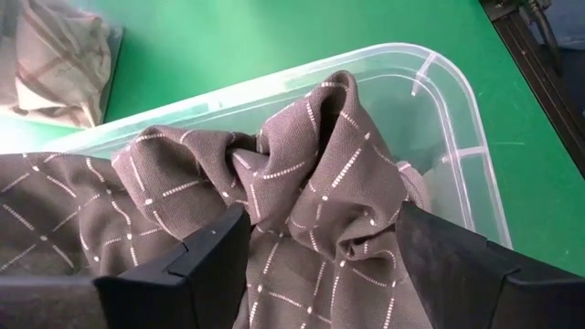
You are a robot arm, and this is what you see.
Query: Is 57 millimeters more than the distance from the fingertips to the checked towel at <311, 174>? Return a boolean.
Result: true
